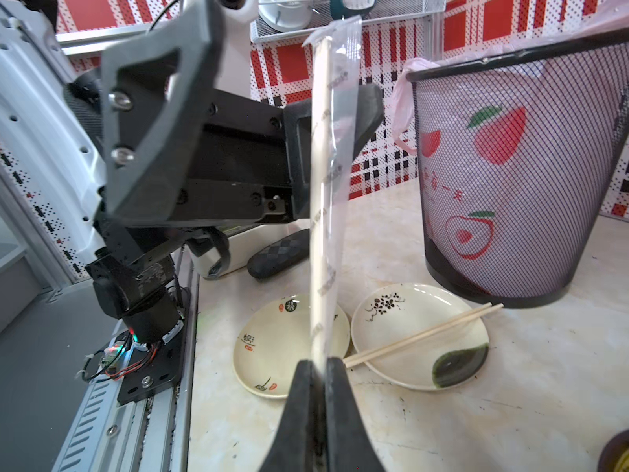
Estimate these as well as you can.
(1) Need depth of the point at (74,372) from the camera. (in cm) Digits only.
Solution: 38.0
(2) Need depth of the point at (25,37) from the camera. (in cm) Digits only.
Solution: 22.9
(3) Need depth of the point at (79,120) from the camera. (in cm) Digits only.
Solution: 24.3
(4) Need depth of the point at (355,370) from the camera. (in cm) Digits only.
Solution: 30.4
